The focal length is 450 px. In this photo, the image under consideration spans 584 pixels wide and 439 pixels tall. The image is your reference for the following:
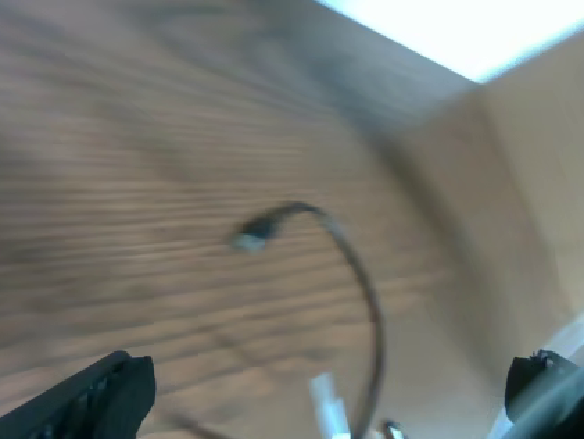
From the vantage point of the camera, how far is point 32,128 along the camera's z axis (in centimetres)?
22.5

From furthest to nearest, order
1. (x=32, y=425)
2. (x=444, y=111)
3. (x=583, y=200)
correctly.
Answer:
(x=583, y=200) > (x=444, y=111) > (x=32, y=425)

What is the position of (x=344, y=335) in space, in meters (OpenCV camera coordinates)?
(0.040, 0.087, 0.337)

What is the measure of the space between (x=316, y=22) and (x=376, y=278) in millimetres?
298

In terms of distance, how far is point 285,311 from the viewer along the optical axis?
0.302 meters

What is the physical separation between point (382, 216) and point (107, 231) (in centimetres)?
28.5

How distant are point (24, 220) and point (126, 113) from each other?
0.090 meters

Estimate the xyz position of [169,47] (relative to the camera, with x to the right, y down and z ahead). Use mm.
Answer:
(-82, -117, 314)

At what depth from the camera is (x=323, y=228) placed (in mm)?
368

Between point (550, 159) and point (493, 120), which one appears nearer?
point (550, 159)

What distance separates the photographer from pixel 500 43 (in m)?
0.849

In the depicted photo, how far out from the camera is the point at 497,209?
0.782 meters

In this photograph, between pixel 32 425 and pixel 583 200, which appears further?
pixel 583 200

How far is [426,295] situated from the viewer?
1.495ft

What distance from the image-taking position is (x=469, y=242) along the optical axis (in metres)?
0.610

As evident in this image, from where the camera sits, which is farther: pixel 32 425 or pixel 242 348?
pixel 242 348

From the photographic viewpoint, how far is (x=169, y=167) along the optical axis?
0.906 ft

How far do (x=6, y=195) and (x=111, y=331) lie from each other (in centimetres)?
7.4

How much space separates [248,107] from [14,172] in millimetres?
182

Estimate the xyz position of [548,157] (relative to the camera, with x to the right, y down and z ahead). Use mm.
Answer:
(546, -132, 907)

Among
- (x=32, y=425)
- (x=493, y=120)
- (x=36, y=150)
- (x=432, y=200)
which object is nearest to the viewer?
(x=32, y=425)

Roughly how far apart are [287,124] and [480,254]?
1.270ft

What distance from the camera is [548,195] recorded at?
913mm
